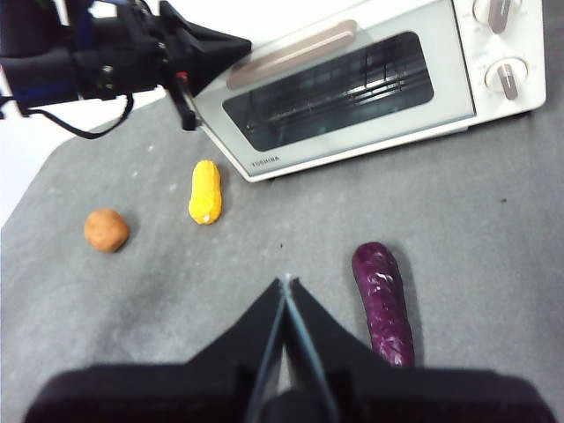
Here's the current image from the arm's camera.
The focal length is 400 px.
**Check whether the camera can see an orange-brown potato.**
Yes.

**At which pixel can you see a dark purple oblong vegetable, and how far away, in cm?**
(x=383, y=301), 34.2 cm

